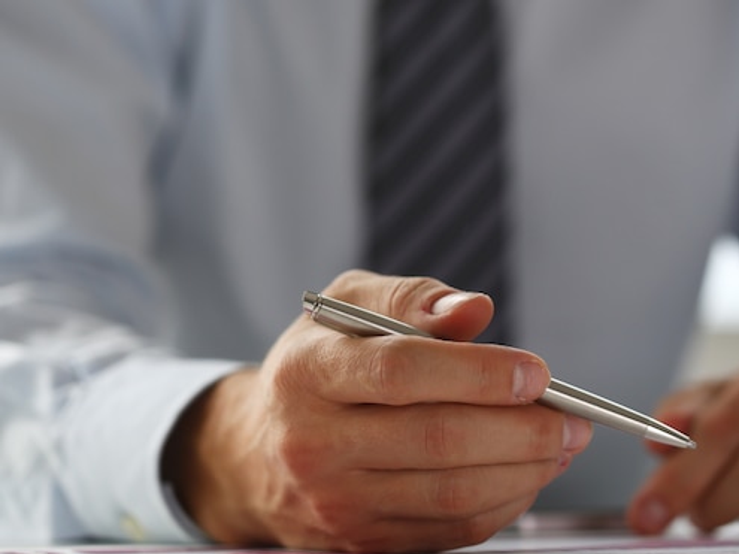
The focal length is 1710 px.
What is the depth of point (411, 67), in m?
0.86
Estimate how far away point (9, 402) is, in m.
0.66
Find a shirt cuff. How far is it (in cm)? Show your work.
Position in the image: (132, 447)
Endpoints: (105, 538), (157, 357)
Apparent span = √((157 - 105)² + (538 - 357)²) = 188 px
Actual span ≈ 6.9 cm
Distance = focal length · actual span / apparent span = 1710 · 6.9 / 188 = 62.8 cm
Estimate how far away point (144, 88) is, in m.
0.84
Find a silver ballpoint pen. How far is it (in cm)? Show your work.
Position in the image: (550, 399)
Endpoints: (302, 297), (693, 444)
Apparent span = √((693 - 302)² + (444 - 297)²) = 418 px
Actual span ≈ 12.4 cm
Distance = focal length · actual span / apparent span = 1710 · 12.4 / 418 = 50.7 cm
